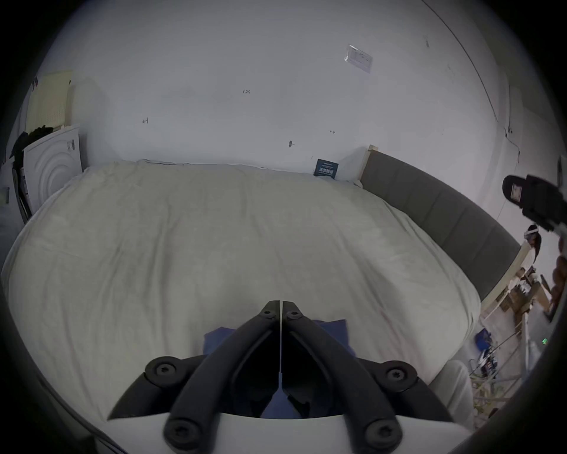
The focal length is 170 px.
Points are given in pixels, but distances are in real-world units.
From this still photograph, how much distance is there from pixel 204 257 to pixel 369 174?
3.861 feet

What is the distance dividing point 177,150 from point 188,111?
0.859ft

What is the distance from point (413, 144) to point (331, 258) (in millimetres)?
1616

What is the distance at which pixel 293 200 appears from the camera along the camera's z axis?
661mm

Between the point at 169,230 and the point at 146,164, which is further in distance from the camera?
the point at 146,164

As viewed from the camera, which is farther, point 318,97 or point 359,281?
point 318,97

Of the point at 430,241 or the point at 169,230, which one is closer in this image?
the point at 169,230

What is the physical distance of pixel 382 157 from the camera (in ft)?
3.144

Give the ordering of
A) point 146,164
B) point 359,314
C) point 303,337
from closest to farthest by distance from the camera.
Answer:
point 303,337 → point 359,314 → point 146,164

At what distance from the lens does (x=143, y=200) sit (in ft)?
1.408

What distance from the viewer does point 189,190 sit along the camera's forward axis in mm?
554

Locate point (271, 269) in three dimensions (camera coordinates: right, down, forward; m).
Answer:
(-0.026, 0.088, 0.350)

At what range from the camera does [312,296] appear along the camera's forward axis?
1.038 ft

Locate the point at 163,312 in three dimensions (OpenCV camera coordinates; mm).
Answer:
(-197, 139, 207)

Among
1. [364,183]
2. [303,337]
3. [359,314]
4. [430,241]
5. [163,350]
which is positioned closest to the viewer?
[303,337]

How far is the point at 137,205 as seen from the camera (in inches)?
15.74

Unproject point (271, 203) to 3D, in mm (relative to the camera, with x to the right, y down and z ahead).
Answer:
(-45, -87, 592)

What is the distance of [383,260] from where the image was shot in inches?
18.16

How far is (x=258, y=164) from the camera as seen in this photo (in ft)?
3.497

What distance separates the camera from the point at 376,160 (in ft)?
3.328

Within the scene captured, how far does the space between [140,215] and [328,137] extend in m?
1.164

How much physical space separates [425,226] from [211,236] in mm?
917

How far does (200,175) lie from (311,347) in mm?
811
